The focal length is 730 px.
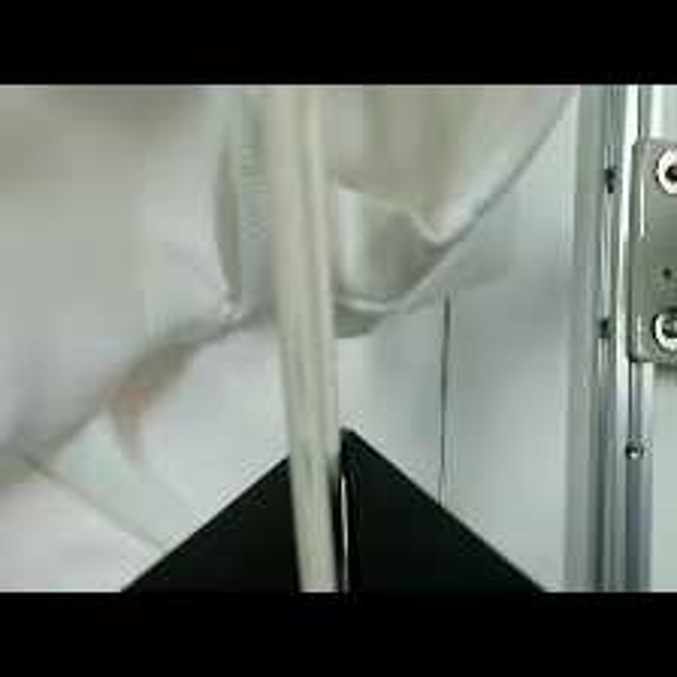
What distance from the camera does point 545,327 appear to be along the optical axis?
1.096 ft

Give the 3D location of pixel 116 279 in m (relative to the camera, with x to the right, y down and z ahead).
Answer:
(-0.077, -0.027, 0.280)

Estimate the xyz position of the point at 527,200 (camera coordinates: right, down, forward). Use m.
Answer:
(0.097, -0.068, 0.334)

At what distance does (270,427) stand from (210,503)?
0.127 ft

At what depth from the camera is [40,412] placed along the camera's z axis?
0.27m

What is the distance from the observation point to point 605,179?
13.40 inches

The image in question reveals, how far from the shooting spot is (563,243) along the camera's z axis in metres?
0.34

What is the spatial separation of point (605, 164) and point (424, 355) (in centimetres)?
12.7

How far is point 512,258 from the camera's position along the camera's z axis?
0.33 meters

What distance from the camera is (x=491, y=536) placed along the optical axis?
1.063ft

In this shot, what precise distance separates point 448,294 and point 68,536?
7.35 inches

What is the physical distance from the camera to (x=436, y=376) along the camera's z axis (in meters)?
0.32

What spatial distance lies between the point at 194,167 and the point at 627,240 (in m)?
0.20

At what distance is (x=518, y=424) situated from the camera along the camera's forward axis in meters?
0.33

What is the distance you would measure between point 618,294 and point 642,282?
1.1 centimetres

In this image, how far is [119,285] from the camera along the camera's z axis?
28.0cm

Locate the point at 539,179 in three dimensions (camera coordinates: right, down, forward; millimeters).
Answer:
(103, -78, 336)

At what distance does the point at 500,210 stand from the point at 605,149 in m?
0.06
